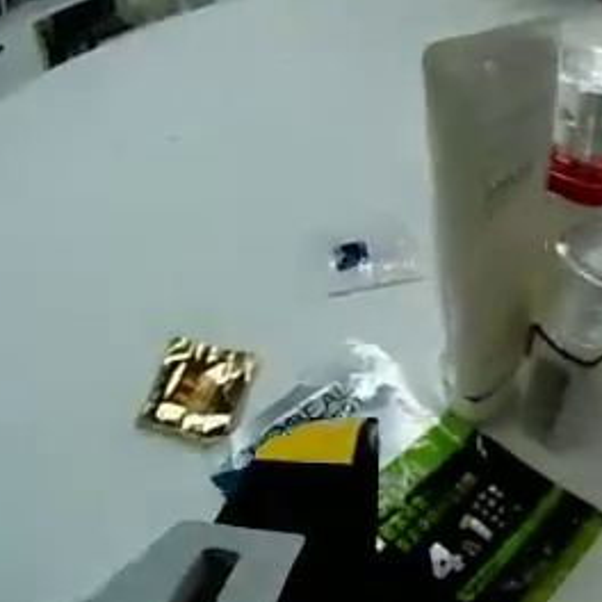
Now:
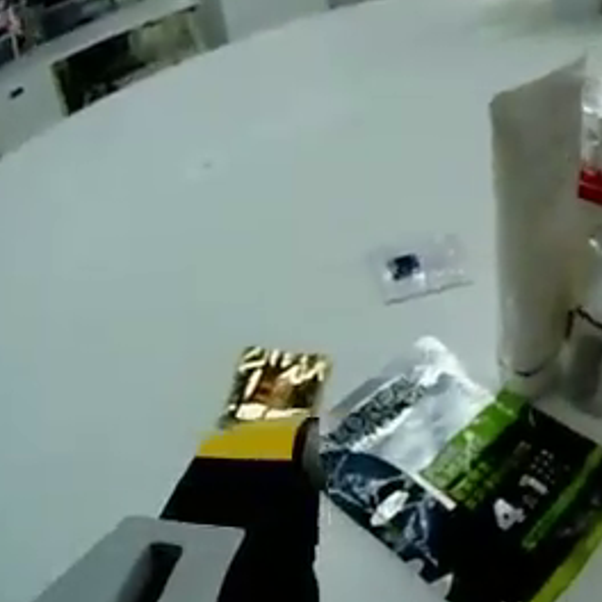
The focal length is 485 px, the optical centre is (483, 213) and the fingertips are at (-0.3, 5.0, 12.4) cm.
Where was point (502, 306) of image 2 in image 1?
[446, 310]
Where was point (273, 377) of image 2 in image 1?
[197, 373]
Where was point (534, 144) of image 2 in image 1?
[493, 113]
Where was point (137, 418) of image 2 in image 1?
[62, 411]
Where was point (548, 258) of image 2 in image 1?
[504, 258]
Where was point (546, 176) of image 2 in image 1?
[501, 159]
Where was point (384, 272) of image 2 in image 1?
[329, 261]
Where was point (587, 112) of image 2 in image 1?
[564, 83]
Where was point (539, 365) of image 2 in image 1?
[490, 389]
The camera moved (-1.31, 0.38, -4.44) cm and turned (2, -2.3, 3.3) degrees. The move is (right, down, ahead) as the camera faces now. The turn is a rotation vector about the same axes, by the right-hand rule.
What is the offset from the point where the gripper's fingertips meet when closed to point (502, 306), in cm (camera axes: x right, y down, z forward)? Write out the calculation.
Same point in image 1: (446, 310)
Lens distortion: small
Corrected for the turn = (446, 310) rotated by (-2, 2.3, -3.3) degrees = (471, 329)
Disparity in x = 471 − 502 = -31 px
Pixels from centre = 471 − 483 = -12 px
Depth = (focal length × move right − pixels from centre × move ahead) / disparity = (485 × (-1.31) − (-12) × (-4.44)) / (-31) = (-635.35 − 53.28) / (-31) = -688.63 / (-31) = 22.2 cm
Right of the camera = (x − centre x) × depth / focal length = (502 − 483) × 22.2 / 485 = 0.9 cm
Down from the camera = (y − centre y) × depth / focal length = (306 − 213) × 22.2 / 485 = 4.3 cm
From the fingertips = (right, down, depth) − fingertips = (0.9, 4.3, 22.2) − (-0.3, 5.0, 12.4) = (1.2, -0.7, 9.8) cm
Between the fingers? no
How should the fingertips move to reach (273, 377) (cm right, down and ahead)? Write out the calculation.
Same point in image 1: (197, 373)
Lens distortion: too large to triangulate
Depth ≈ 27.5 cm
Right of the camera ≈ -13.4 cm
Down from the camera ≈ 10.4 cm
From the fingertips = (right, down, depth) − fingertips = (-13.4, 10.4, 27.5) − (-0.3, 5.0, 12.4) = (-13.1, 5.4, 15.1) cm
Between the fingers? no
